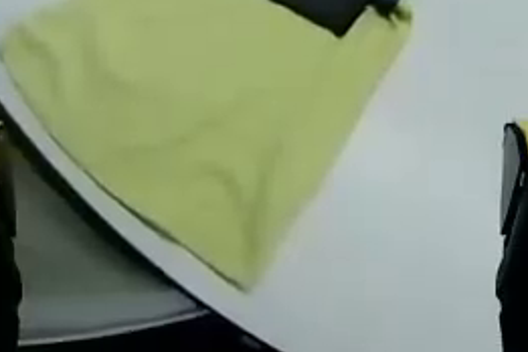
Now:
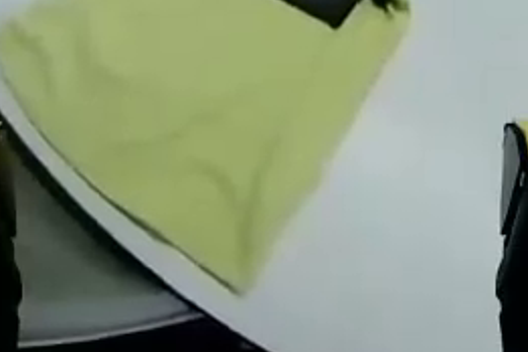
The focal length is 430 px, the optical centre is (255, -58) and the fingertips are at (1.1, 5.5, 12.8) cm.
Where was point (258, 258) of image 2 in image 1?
[264, 257]
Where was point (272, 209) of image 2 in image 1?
[277, 210]
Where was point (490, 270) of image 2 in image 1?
[490, 270]
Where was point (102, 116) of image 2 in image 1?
[111, 120]
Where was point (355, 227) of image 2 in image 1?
[357, 229]
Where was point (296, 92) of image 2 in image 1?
[301, 98]
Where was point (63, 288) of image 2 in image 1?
[67, 285]
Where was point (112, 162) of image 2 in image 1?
[120, 165]
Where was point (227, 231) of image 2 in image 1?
[234, 230]
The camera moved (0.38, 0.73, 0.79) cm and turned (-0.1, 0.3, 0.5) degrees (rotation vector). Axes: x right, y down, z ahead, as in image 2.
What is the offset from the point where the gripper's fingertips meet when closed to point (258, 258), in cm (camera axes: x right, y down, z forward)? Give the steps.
In image 1: (264, 257)
Lens distortion: too large to triangulate
Estimated depth: about 19.1 cm
Right of the camera: about 0.2 cm
Down from the camera: about 17.5 cm
From the fingertips = (right, down, depth) - fingertips = (0.2, 17.5, 19.1) - (1.1, 5.5, 12.8) = (-0.9, 12.0, 6.3) cm
If I closed now, would that point be between the fingertips? no
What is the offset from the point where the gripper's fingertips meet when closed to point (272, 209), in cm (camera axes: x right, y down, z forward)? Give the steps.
In image 1: (277, 210)
Lens distortion: too large to triangulate
Estimated depth: about 21.4 cm
Right of the camera: about 1.0 cm
Down from the camera: about 15.5 cm
From the fingertips = (right, down, depth) - fingertips = (1.0, 15.5, 21.4) - (1.1, 5.5, 12.8) = (-0.1, 10.0, 8.6) cm
If I closed now, would that point be between the fingertips? no
